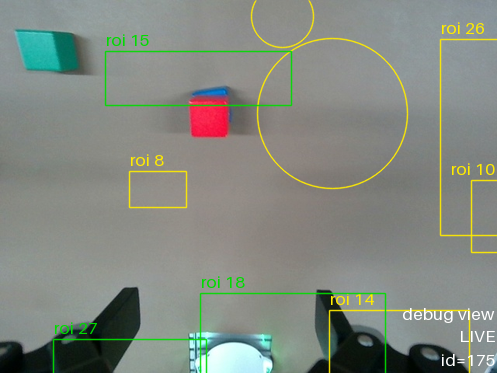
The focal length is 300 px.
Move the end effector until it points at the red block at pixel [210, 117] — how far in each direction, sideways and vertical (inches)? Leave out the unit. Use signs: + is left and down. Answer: (+1.6, -4.9)
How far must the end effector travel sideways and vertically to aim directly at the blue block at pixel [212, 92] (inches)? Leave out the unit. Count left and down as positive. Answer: (+1.7, -6.6)
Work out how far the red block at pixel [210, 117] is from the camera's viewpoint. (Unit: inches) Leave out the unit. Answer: 15.7
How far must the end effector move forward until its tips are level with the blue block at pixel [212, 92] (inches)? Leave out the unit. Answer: 11.7
